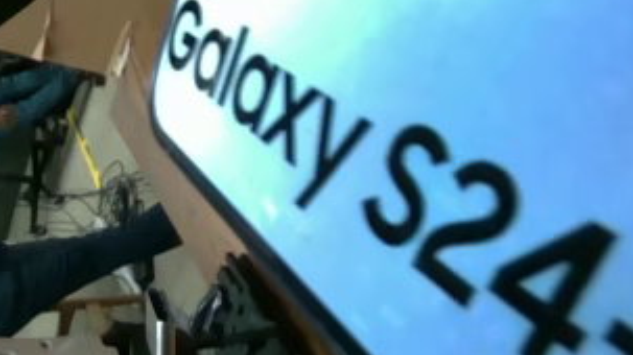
Question: What distance separates the surface at (145, 170) from the surface at (7, 305)?
Answer: approx 1.25 m

Question: What distance separates the surface at (78, 161) from the surface at (11, 197)?
Answer: approx 0.45 m

Question: What distance separates the surface at (143, 44) from the surface at (47, 113)?
Answer: approx 2.83 m

